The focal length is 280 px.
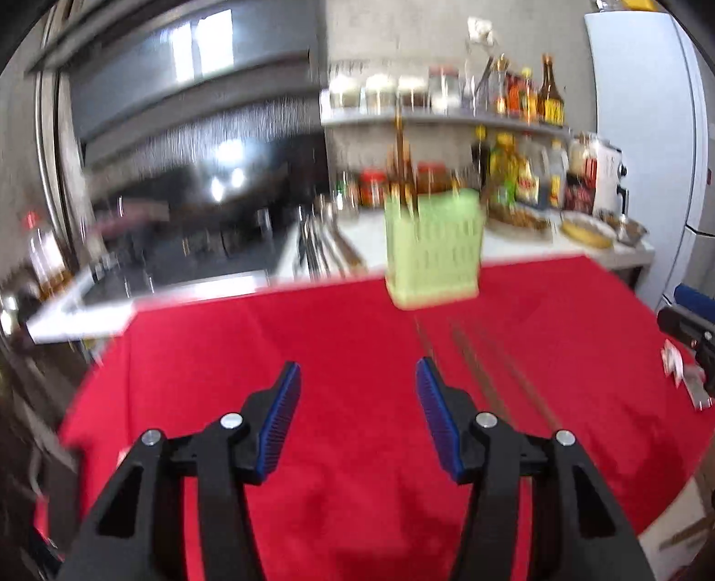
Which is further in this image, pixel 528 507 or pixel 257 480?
pixel 528 507

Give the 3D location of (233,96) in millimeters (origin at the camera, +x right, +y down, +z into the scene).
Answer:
(-348, -549, 598)

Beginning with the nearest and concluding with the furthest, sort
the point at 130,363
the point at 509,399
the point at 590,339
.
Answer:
1. the point at 509,399
2. the point at 590,339
3. the point at 130,363

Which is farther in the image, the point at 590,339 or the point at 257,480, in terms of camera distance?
the point at 590,339

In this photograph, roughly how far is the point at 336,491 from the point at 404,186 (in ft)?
1.00

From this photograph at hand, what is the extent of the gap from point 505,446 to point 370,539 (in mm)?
178

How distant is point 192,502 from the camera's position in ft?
0.56

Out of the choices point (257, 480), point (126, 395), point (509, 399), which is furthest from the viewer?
point (126, 395)

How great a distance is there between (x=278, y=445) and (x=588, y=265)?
2.160 ft

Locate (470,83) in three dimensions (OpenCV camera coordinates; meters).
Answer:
(0.316, -0.583, 0.583)

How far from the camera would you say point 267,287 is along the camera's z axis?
18.69 inches

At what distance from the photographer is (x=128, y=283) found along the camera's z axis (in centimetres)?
54.8

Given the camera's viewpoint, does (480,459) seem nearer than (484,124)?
Yes

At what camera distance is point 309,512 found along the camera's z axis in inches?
6.93

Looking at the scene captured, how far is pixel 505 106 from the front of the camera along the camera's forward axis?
61.1 cm

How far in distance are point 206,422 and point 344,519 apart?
0.18 meters

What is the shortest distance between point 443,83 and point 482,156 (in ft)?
0.88

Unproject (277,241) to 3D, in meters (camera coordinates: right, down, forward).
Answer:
(-0.191, -0.117, 0.647)

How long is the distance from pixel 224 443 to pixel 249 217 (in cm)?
61.1

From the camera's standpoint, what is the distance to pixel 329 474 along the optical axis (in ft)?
0.68

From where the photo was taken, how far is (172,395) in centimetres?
28.1

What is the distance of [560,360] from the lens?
280 millimetres

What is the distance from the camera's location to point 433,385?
0.312 ft
